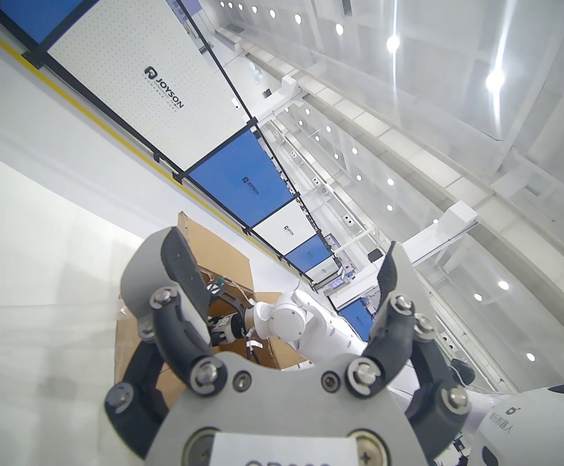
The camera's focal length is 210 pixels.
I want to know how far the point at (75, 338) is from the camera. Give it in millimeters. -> I'd say 325 mm.
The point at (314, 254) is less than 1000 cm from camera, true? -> Yes
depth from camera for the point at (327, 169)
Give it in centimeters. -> About 996.5 cm from the camera.
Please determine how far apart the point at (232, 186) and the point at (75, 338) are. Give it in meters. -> Estimated: 2.774 m.
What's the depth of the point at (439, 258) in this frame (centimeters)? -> Roughly 878.2 cm from the viewpoint.
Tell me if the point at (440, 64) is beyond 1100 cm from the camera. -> No
